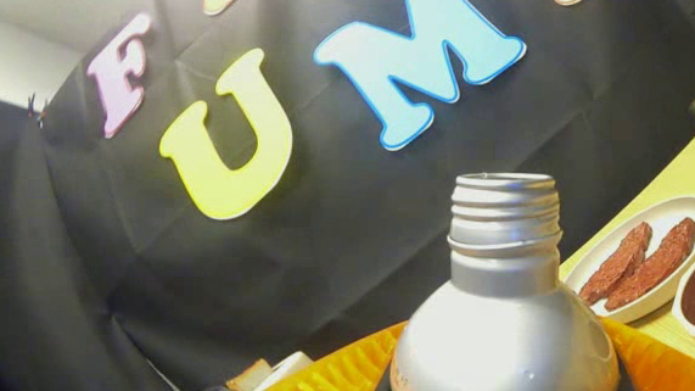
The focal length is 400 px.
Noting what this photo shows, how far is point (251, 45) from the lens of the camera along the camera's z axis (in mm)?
806

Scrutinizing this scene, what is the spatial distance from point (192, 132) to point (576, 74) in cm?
77.8

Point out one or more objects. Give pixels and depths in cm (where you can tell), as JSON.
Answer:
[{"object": "small white oval dish", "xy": [643, 257]}, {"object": "silver metal bottle", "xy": [503, 369], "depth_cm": 8.0}]

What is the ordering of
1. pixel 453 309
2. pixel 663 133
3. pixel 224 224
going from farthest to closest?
pixel 224 224 → pixel 663 133 → pixel 453 309

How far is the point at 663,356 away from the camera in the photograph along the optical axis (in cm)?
8.1

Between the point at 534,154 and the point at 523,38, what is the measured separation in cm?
25.9

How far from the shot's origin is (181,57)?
2.882ft

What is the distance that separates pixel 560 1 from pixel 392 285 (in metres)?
0.699

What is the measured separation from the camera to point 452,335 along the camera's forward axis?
9.2cm

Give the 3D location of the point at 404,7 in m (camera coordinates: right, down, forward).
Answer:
(0.085, -0.420, 0.708)

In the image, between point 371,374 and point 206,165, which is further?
point 206,165

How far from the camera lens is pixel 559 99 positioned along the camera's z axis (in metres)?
0.603

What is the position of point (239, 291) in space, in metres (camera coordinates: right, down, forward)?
(-0.225, 0.209, 0.746)

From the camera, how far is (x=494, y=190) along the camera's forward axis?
90 millimetres

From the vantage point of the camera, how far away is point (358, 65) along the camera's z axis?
713mm

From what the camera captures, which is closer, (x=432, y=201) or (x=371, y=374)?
(x=371, y=374)

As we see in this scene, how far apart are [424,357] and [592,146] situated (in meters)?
0.642

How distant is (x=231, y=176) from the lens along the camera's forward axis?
75.7 centimetres
